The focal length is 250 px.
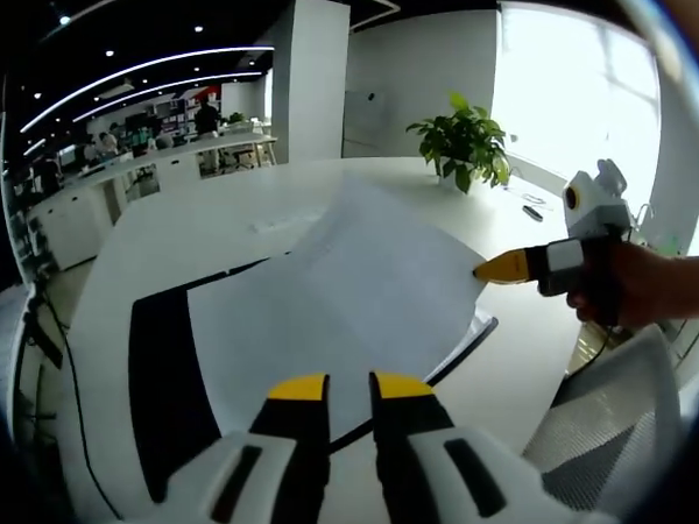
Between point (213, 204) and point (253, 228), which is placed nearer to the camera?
point (253, 228)

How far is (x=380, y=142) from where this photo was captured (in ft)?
10.125

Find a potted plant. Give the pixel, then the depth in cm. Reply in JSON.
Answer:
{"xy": [467, 144], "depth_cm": 69.0}

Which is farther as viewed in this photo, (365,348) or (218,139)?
(218,139)

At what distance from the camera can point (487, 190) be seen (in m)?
0.951

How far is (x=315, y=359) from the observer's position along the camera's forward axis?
25.3 cm

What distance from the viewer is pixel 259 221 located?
0.537 metres

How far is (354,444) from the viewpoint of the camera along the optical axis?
183mm

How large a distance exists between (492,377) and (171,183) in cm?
247.2

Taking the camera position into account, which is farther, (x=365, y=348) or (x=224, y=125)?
(x=224, y=125)

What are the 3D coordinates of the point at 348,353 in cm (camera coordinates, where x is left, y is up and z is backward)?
(0.1, -10.2, -26.0)

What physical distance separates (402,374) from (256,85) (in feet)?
24.531

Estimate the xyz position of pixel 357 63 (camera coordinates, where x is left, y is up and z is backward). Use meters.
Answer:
(-0.120, 3.018, -2.835)

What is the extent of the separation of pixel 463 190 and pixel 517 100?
6.334ft

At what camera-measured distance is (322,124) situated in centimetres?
263.3

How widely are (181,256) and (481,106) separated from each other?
2.725 metres

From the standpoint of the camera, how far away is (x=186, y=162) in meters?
1.721

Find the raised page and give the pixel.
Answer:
(368, 274)

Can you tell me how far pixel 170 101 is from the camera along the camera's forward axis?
2.933 m
